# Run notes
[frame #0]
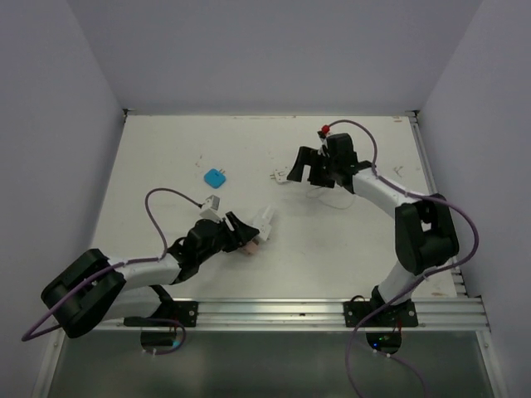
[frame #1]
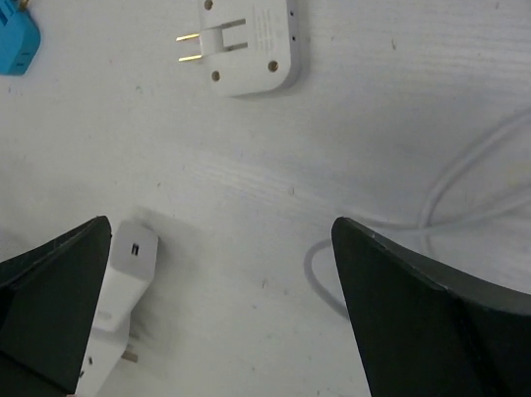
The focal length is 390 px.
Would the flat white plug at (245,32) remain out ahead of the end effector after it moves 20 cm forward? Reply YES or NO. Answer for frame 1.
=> NO.
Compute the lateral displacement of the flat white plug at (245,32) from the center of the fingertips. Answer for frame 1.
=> 1.3 cm right.
